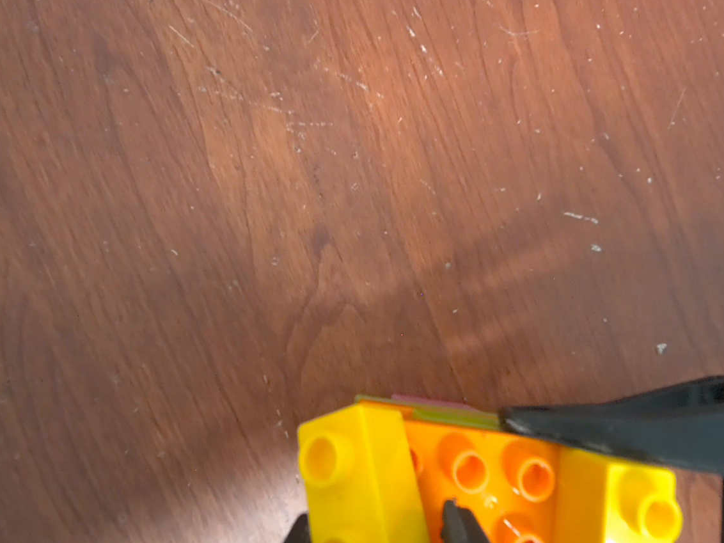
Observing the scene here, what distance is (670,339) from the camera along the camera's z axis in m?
0.195

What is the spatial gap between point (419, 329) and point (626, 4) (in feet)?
0.606

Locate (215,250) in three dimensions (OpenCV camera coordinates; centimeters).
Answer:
(-5.2, -0.7, 15.8)

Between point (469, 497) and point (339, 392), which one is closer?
point (469, 497)

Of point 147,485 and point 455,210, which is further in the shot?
point 455,210

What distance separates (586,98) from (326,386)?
0.170m

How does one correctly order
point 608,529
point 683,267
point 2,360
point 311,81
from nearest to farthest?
point 608,529
point 2,360
point 311,81
point 683,267

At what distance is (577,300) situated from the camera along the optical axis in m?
0.186

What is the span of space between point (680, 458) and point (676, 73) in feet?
0.667

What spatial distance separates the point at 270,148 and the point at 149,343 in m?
0.078

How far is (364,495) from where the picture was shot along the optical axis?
75 mm

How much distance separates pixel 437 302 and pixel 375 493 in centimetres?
10.5

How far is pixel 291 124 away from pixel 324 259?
5.0 centimetres

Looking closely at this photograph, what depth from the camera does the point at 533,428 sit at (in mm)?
99

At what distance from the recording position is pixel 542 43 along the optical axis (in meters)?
0.195

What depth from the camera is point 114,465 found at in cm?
14.5

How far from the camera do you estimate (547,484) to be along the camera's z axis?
0.096 m

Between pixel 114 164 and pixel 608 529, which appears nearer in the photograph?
pixel 608 529

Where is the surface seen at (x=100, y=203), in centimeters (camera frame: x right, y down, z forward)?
(-8.8, -2.1, 15.2)

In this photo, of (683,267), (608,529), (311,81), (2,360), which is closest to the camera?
(608,529)

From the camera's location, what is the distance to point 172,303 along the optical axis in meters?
0.153

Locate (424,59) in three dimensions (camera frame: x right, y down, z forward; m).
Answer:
(0.027, -0.083, 0.182)

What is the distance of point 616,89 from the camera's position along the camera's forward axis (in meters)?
0.202
